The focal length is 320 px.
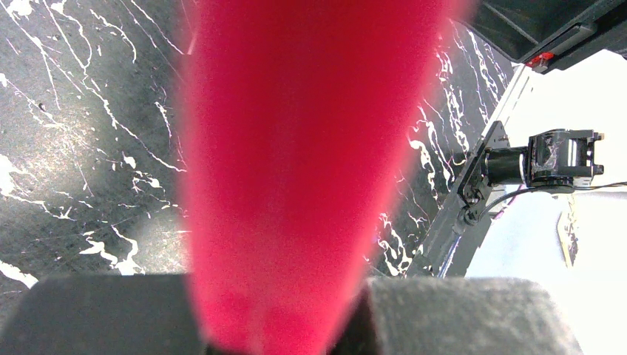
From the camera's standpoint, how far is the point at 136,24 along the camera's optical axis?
22.9 cm

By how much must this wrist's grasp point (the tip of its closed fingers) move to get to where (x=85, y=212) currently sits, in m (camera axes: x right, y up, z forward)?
(-0.143, -0.003, 0.058)

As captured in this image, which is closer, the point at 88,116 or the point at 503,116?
the point at 88,116

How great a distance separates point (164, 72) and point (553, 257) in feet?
3.007

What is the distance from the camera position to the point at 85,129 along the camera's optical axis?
0.209 metres

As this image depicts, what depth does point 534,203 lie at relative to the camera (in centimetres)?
69.7

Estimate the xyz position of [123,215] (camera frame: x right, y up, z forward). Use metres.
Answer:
(-0.128, -0.024, 0.221)

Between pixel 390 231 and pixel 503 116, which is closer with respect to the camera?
pixel 390 231

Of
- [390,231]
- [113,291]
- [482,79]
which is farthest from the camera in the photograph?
[482,79]

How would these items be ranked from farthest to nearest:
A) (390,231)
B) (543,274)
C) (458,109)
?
(543,274), (458,109), (390,231)

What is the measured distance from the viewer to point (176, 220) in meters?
0.242

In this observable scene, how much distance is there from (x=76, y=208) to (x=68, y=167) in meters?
0.027

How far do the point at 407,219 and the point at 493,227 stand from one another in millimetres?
259

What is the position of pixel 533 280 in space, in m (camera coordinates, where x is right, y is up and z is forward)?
(0.489, -0.217, 0.684)

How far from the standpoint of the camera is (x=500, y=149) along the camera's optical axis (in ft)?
1.745

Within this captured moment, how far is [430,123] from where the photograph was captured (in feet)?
1.495

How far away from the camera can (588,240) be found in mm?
921

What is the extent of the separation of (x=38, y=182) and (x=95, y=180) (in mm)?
29

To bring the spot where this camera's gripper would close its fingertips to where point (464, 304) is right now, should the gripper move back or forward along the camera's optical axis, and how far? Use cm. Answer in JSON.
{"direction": "back", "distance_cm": 11.8}

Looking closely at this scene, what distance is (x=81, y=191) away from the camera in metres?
0.206

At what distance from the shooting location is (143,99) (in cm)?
23.0

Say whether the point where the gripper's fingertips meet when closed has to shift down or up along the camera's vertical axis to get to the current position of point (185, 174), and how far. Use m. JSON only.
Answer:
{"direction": "up", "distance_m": 0.022}

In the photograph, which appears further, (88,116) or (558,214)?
(558,214)

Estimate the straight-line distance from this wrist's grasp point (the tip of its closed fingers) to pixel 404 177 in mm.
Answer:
296

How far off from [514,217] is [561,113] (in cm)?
28.5

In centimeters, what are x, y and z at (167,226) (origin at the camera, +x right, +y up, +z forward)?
(-10.5, -3.4, 23.8)

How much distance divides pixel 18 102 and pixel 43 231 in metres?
0.079
